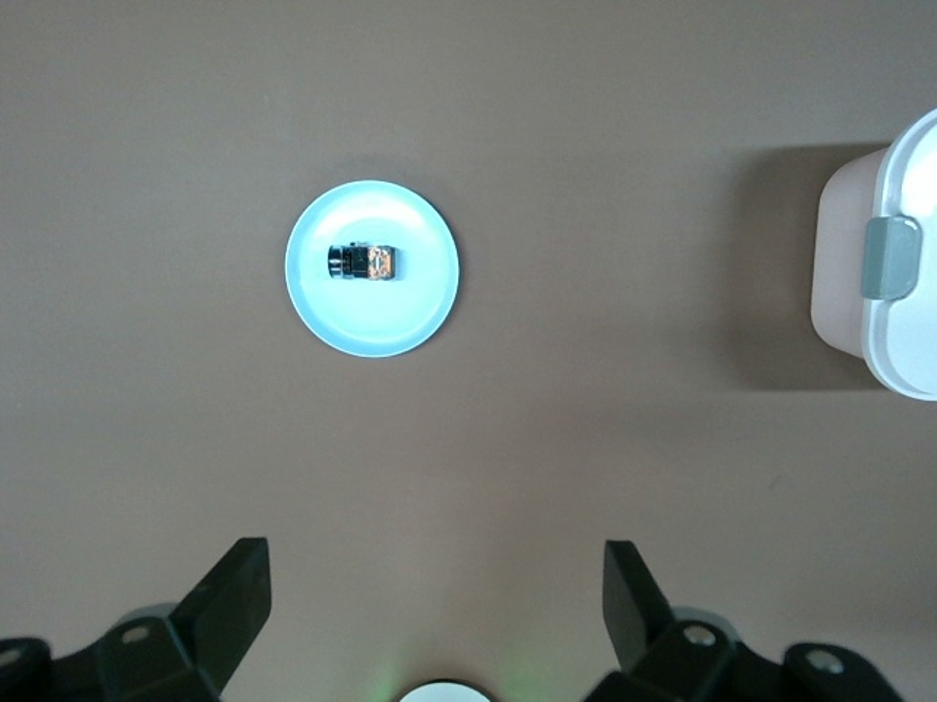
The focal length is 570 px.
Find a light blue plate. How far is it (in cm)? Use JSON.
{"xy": [366, 318], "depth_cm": 62.1}
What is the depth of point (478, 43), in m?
0.565
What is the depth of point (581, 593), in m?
0.676
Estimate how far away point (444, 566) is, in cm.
67.8
